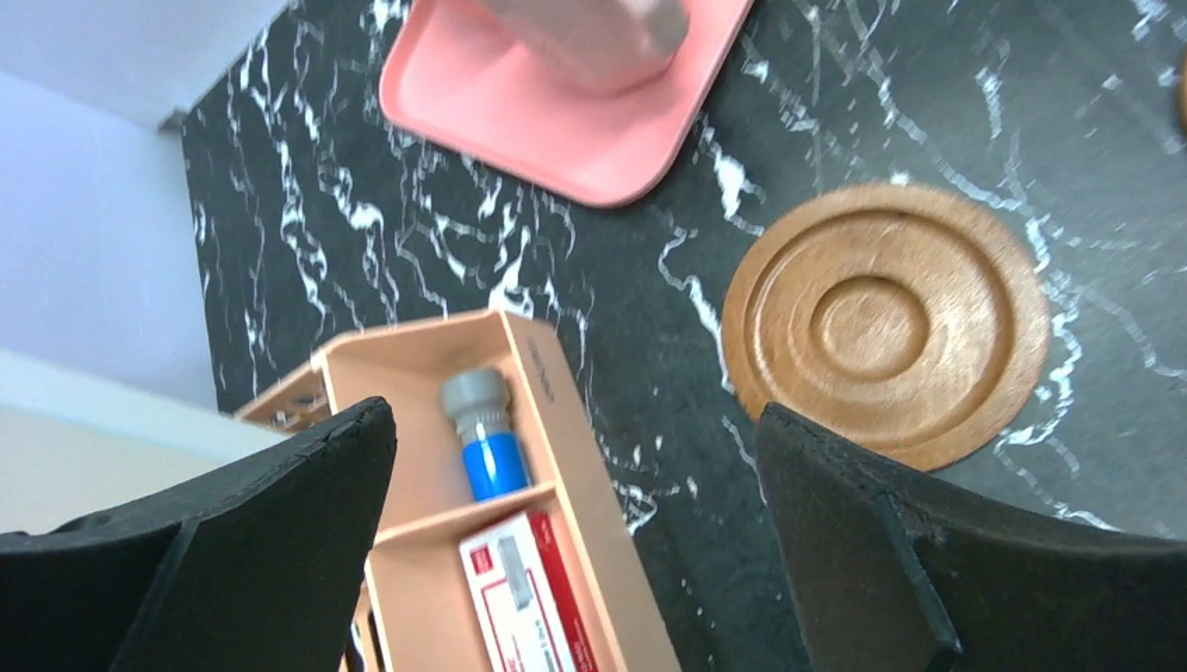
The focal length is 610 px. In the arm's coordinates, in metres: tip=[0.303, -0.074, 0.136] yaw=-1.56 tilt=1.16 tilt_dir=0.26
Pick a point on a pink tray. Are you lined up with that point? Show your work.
Pink tray: at (560, 133)
Going straight down, the gripper lands at: (716, 438)
Gap right in the image ≈ -0.074 m
Gap up in the image ≈ 0.160 m
Image right, in the arm's axes = (cos(yaw), sin(yaw)) = (cos(-1.56), sin(-1.56)) = (0.011, -1.000)
Image up, in the arm's axes = (-sin(yaw), cos(yaw)) = (1.000, 0.011)
Move = gap right · image right + gap up · image up = -0.074 · (0.011, -1.000) + 0.160 · (1.000, 0.011) = (0.159, 0.076) m
Goal = tip + move = (0.303, -0.074) + (0.159, 0.076) = (0.462, 0.002) m
Distance to move = √(0.159² + 0.076²) = 0.176 m
Lined up (within 0.02 m)? 0.176 ≥ 0.02, so no
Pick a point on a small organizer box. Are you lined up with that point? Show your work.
Small organizer box: at (560, 406)
Going straight down, the gripper lands at: (716, 438)
Gap right in the image ≈ -0.063 m
Gap up in the image ≈ 0.014 m
Image right, in the arm's axes = (cos(yaw), sin(yaw)) = (cos(-1.56), sin(-1.56)) = (0.011, -1.000)
Image up, in the arm's axes = (-sin(yaw), cos(yaw)) = (1.000, 0.011)
Move = gap right · image right + gap up · image up = -0.063 · (0.011, -1.000) + 0.014 · (1.000, 0.011) = (0.013, 0.063) m
Goal = tip + move = (0.303, -0.074) + (0.013, 0.063) = (0.316, -0.011) m
Distance to move = √(0.013² + 0.063²) = 0.064 m
Lined up (within 0.02 m)? 0.064 ≥ 0.02, so no
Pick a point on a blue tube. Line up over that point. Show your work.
Blue tube: at (483, 427)
Going straight down, the gripper lands at: (716, 438)
Gap right in the image ≈ -0.103 m
Gap up in the image ≈ 0.006 m
Image right, in the arm's axes = (cos(yaw), sin(yaw)) = (cos(-1.56), sin(-1.56)) = (0.011, -1.000)
Image up, in the arm's axes = (-sin(yaw), cos(yaw)) = (1.000, 0.011)
Move = gap right · image right + gap up · image up = -0.103 · (0.011, -1.000) + 0.006 · (1.000, 0.011) = (0.005, 0.103) m
Goal = tip + move = (0.303, -0.074) + (0.005, 0.103) = (0.308, 0.029) m
Distance to move = √(0.005² + 0.103²) = 0.103 m
Already lined up (within 0.02 m)? 0.103 ≥ 0.02, so no
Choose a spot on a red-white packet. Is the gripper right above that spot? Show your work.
Red-white packet: at (525, 588)
Going straight down, the gripper lands at: (716, 438)
Gap right in the image ≈ -0.068 m
Gap up in the image ≈ -0.059 m
Image right, in the arm's axes = (cos(yaw), sin(yaw)) = (cos(-1.56), sin(-1.56)) = (0.011, -1.000)
Image up, in the arm's axes = (-sin(yaw), cos(yaw)) = (1.000, 0.011)
Move = gap right · image right + gap up · image up = -0.068 · (0.011, -1.000) + (-0.059) · (1.000, 0.011) = (-0.060, 0.067) m
Goal = tip + move = (0.303, -0.074) + (-0.060, 0.067) = (0.243, -0.007) m
Distance to move = √((-0.060)² + 0.067²) = 0.090 m
Lined up (within 0.02 m)? 0.090 ≥ 0.02, so no
